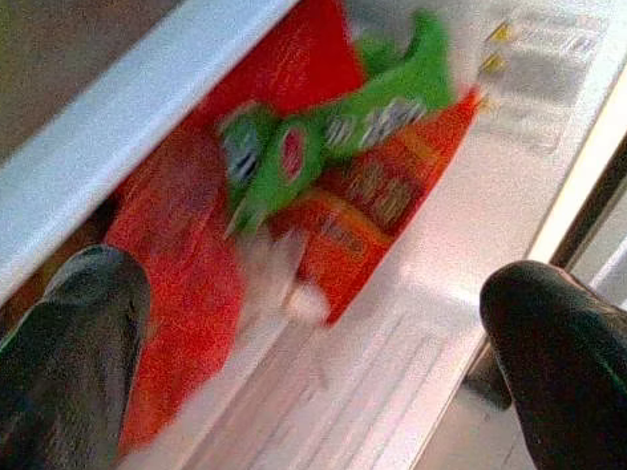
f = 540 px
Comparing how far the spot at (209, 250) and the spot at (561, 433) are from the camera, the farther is the spot at (209, 250).
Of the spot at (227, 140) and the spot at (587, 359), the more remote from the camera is the spot at (227, 140).
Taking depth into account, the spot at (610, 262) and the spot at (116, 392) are 47cm apart.
